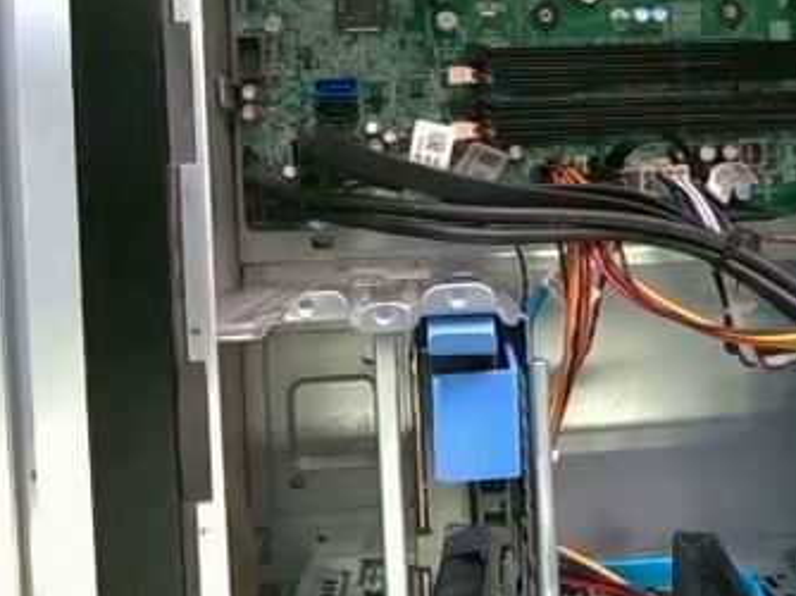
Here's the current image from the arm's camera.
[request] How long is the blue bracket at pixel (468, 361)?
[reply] 40 millimetres.
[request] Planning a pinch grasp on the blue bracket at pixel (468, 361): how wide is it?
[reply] 21 millimetres.
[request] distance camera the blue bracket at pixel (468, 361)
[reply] 234 millimetres.
